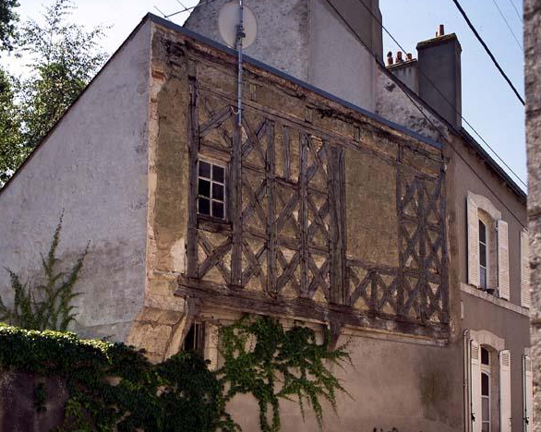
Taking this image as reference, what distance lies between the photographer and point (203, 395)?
1119 cm

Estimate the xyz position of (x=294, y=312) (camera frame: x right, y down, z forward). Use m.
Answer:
(0.32, 1.32, 12.45)

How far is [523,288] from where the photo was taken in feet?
61.1

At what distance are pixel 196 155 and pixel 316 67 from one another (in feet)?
18.2

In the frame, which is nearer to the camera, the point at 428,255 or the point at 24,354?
the point at 24,354

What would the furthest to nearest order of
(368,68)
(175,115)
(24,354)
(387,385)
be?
(368,68)
(387,385)
(175,115)
(24,354)

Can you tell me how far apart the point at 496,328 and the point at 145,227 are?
8.80m

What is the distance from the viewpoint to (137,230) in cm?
1085

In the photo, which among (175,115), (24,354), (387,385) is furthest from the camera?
(387,385)

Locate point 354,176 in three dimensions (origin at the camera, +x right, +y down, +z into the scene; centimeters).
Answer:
(129, -60, 1398)

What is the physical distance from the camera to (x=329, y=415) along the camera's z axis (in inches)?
511

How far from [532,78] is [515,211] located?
1514cm

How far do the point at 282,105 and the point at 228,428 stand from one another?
4.52 metres

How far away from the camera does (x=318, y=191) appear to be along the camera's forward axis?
13.3 meters

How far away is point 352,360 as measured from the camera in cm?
1359

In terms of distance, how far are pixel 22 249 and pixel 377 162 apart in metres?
5.65

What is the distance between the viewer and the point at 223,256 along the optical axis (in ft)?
37.9

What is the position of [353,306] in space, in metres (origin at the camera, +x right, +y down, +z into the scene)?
(1.23, 1.35, 13.49)

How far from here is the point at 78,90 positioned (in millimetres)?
22949

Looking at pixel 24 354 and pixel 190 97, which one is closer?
pixel 24 354

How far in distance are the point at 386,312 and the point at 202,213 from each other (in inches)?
158

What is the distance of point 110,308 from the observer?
1106 cm

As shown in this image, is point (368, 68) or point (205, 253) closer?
point (205, 253)
